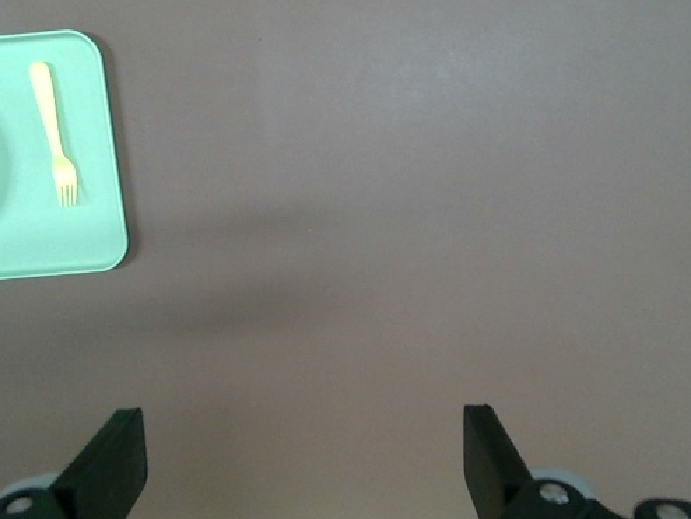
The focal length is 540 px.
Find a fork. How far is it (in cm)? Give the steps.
Position in the image: (39, 74)
Endpoints: (38, 61), (71, 204)
Span in the image = sqrt((71 - 38)**2 + (204 - 61)**2) = 147 px
Physical span ~ 15.8 cm
Depth = focal length * physical span / span in the image = 540 * 15.8 / 147 = 58.0 cm
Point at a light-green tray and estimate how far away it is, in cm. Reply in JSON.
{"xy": [16, 235], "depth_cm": 61.2}
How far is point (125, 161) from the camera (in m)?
0.60
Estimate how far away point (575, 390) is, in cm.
63.4
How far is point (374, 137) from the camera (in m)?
0.59
